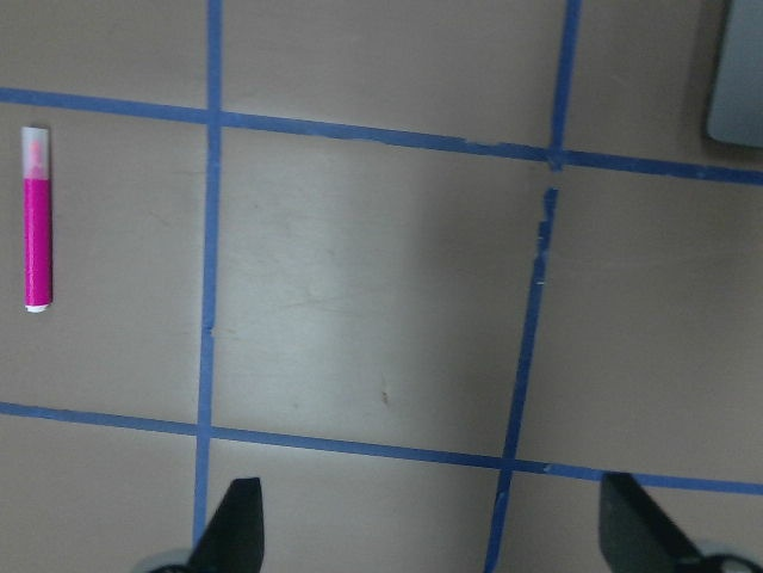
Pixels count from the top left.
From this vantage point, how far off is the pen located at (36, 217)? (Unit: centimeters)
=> roughly 37.9 cm
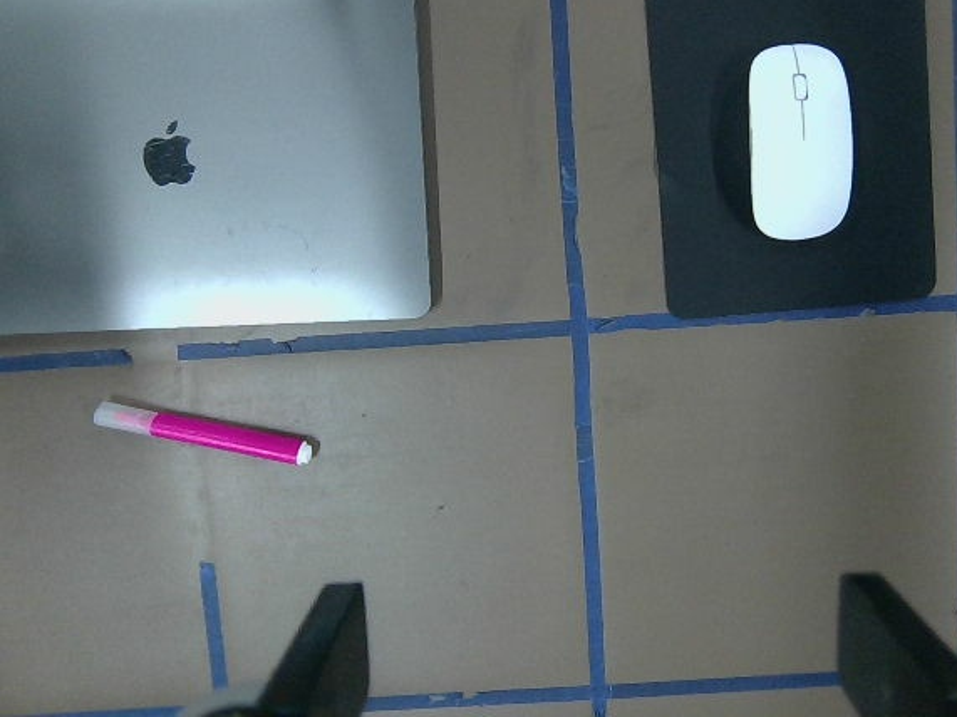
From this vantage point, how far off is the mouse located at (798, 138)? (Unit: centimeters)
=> roughly 44.6 cm
